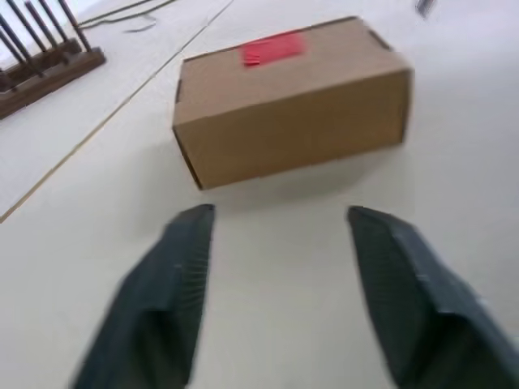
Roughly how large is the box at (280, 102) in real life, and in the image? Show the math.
Physical span ≈ 13.1 cm
Edge pixels: (173, 130), (411, 70)
Span in the image = √((411 − 173)² + (130 − 70)²) = 245 px
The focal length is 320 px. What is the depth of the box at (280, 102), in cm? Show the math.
Distance from the camera = focal length × physical span ÷ span in the image = 320 × 13.1 ÷ 245 = 17.1 cm
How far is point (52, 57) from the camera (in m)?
0.418
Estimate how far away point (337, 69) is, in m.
0.178
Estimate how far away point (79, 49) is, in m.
0.435
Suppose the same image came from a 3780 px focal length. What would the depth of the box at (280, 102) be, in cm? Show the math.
Distance from the camera = focal length × physical span ÷ span in the image = 3780 × 13.1 ÷ 245 = 202.1 cm
